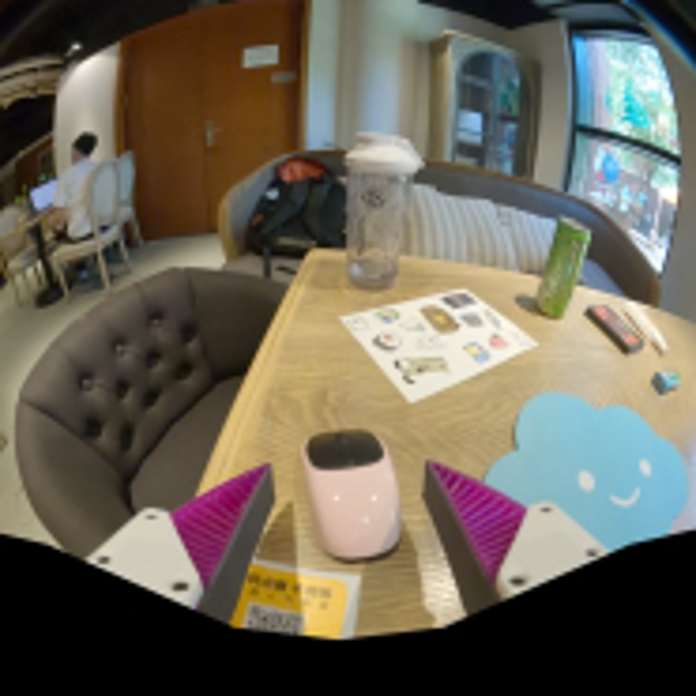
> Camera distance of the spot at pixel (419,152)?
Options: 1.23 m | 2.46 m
2.46 m
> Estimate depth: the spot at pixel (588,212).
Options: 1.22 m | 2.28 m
1.22 m
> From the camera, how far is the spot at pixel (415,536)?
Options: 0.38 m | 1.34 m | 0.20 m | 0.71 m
0.20 m
